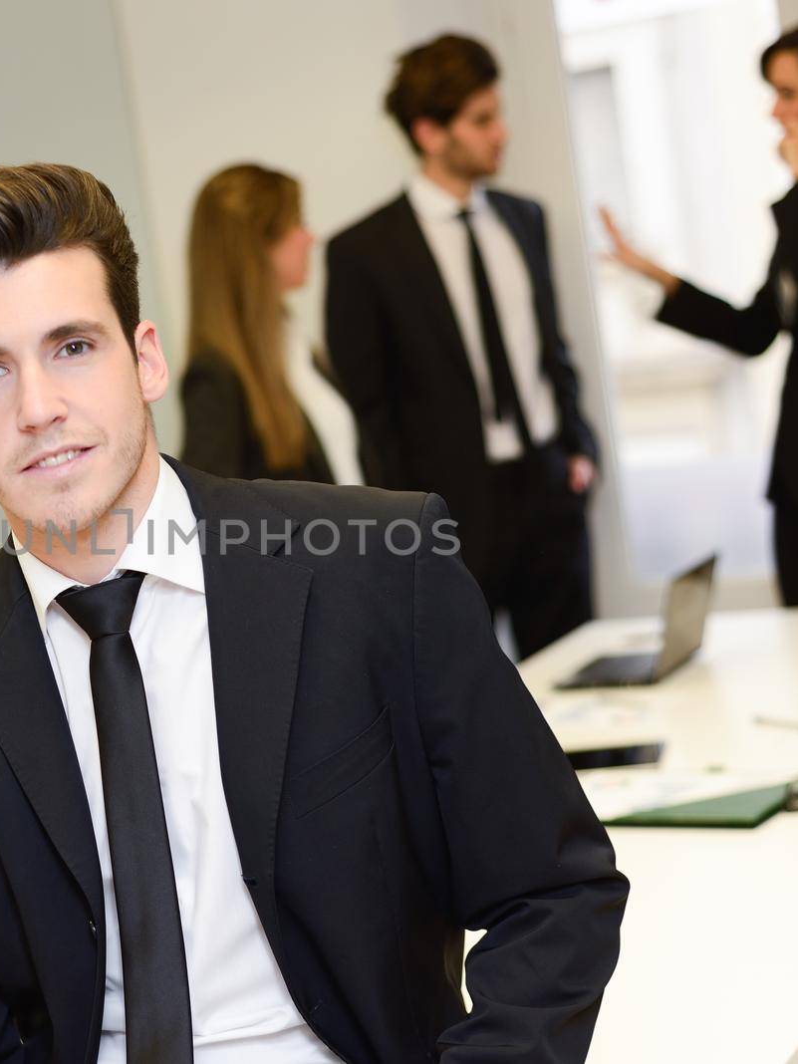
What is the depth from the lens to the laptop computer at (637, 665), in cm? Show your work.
Opposite edges: (566, 690), (715, 553)
Actual size across the line of sight ≈ 35.3 cm
Size in the image = √((715 − 566)² + (690 − 553)²) = 202 px
Focal length ≈ 1590 px
Depth = focal length × actual size / size in the image = 1590 × 35.3 / 202 = 277.9 cm
